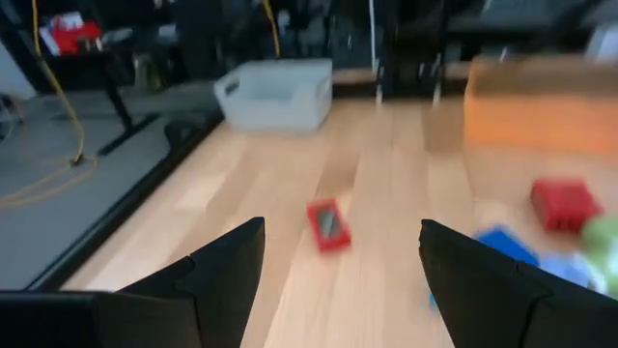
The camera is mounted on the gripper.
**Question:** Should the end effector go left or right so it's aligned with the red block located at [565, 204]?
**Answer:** Right.

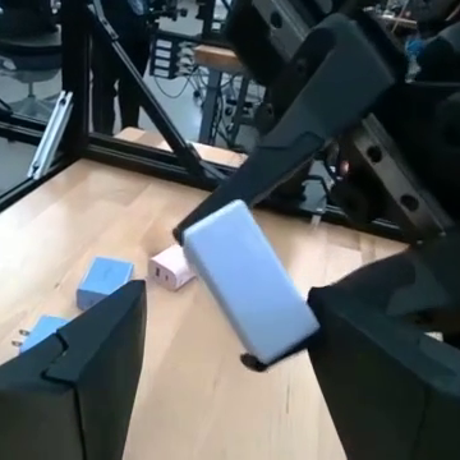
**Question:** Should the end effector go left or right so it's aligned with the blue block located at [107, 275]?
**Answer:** Left.

